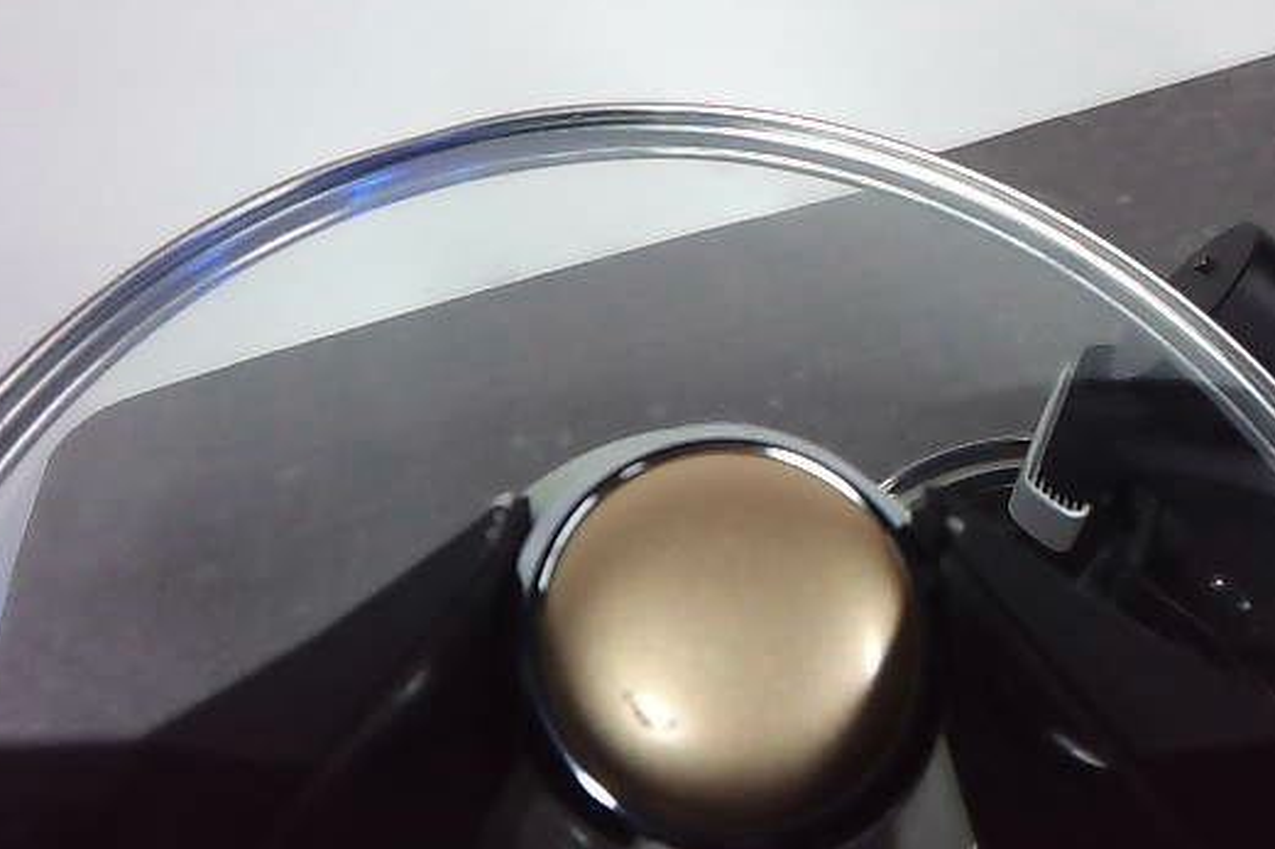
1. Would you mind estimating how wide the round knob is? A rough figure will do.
Around 0.04 m
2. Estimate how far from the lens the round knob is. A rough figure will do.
Around 0.11 m
